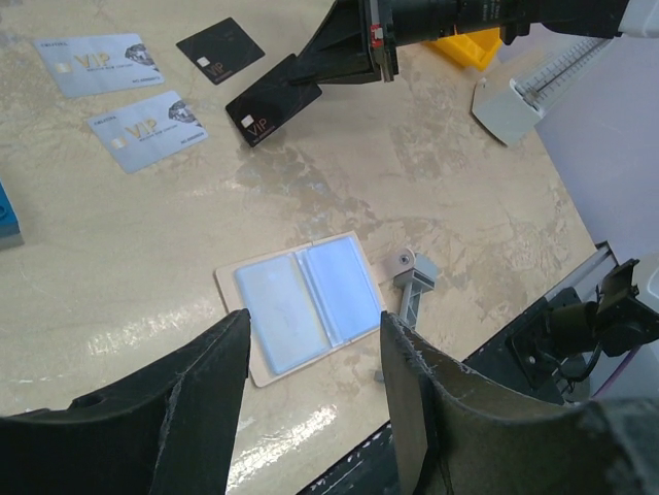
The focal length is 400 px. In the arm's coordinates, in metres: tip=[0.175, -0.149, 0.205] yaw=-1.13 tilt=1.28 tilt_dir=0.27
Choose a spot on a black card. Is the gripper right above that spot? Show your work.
Black card: pixel (220, 51)
Going straight down, the gripper lands at: (193, 368)
Error right in the image ≈ -0.017 m (as if seen from straight overhead; perspective puts the point's pixel right of the landing spot)
Error up in the image ≈ 0.314 m
Image right, in the arm's axes = (cos(yaw), sin(yaw)) = (cos(-1.13), sin(-1.13)) = (0.427, -0.904)
Image up, in the arm's axes = (-sin(yaw), cos(yaw)) = (0.904, 0.427)
Move = error right × image right + error up × image up = -0.017 × (0.427, -0.904) + 0.314 × (0.904, 0.427) = (0.277, 0.149) m
Goal = tip + move = (0.175, -0.149) + (0.277, 0.149) = (0.452, 0.000) m
Distance to move = √(0.277² + 0.149²) = 0.315 m
Lined up (within 0.02 m)? 0.315 ≥ 0.02, so no
